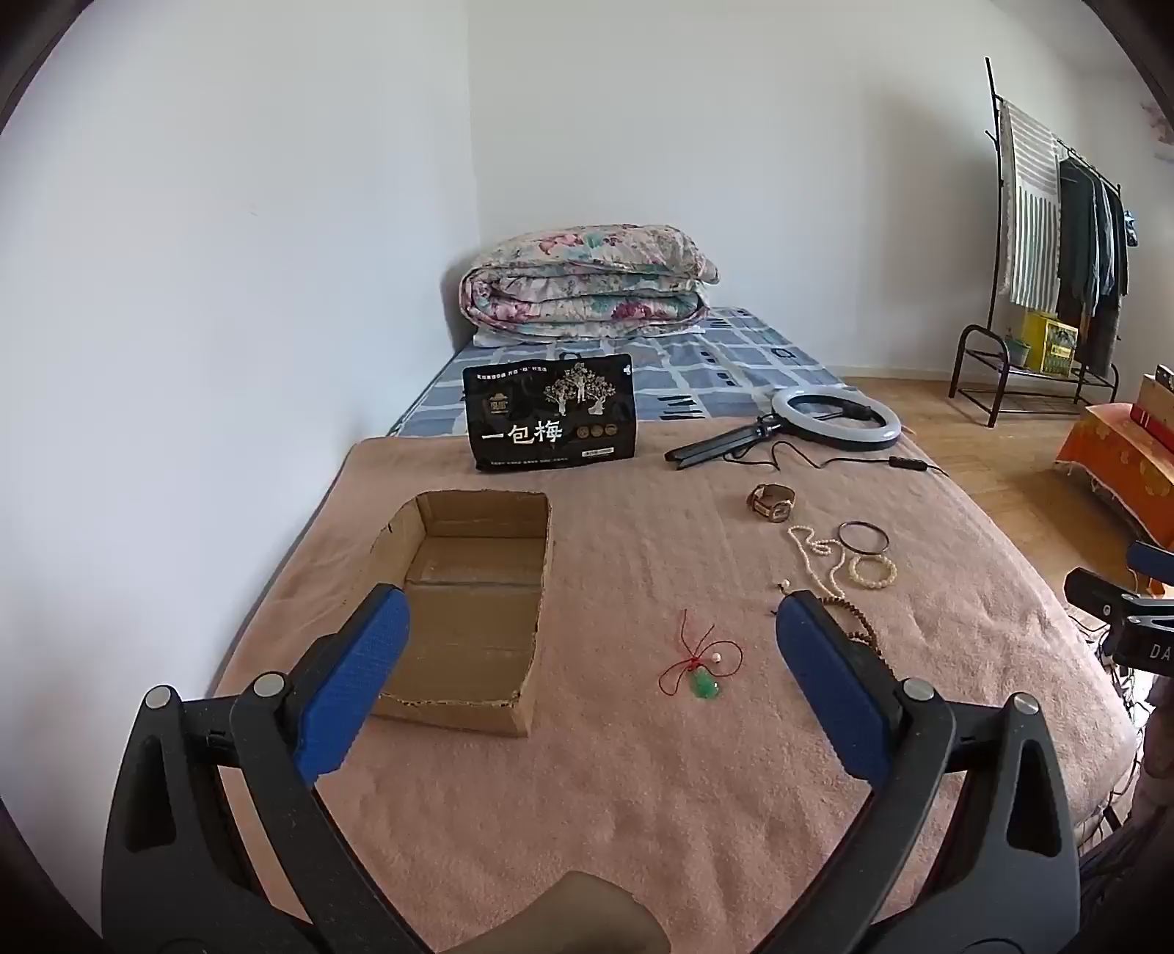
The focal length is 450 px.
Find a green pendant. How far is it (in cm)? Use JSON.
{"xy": [703, 684], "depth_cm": 33.6}
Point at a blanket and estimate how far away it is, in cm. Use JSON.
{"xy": [580, 282], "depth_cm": 120.3}
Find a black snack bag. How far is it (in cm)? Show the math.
Location: (532, 415)
Opposite edges: (467, 419), (634, 406)
Size in the image = √((634 - 467)² + (419 - 406)²) = 168 px
True size ≈ 23.3 cm
Depth = focal length × true size / size in the image = 450 × 23.3 / 168 = 62.4 cm
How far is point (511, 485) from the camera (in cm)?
61.5
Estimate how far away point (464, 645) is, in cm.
37.8
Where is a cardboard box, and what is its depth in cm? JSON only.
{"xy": [467, 555], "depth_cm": 48.7}
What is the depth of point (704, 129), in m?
1.323
